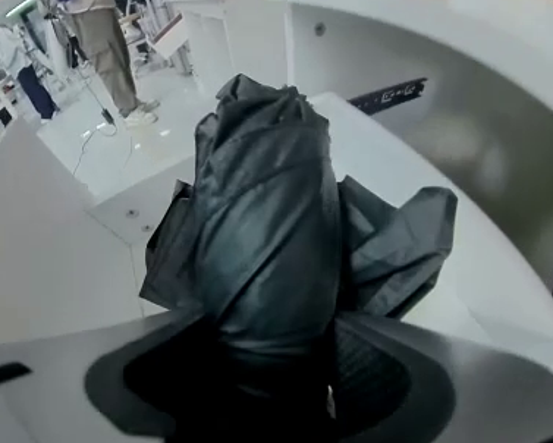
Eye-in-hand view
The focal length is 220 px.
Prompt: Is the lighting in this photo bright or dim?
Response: The lighting is bright, with white surfaces that look well lit.

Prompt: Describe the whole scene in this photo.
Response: A bundle of dark, folded fabric that looks like a collapsed umbrella is at the gripper's jaws, in front of white panels and surfaces. A dark metal rail is fixed to a white panel at the upper right. At the upper left, people are standing on a pale, shiny floor with cables on it.

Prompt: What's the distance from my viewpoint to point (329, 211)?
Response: About 92 mm

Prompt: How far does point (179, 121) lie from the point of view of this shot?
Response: About 1383 mm

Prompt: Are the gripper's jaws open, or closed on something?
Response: They appear to be closed around a dark, folded fabric item.

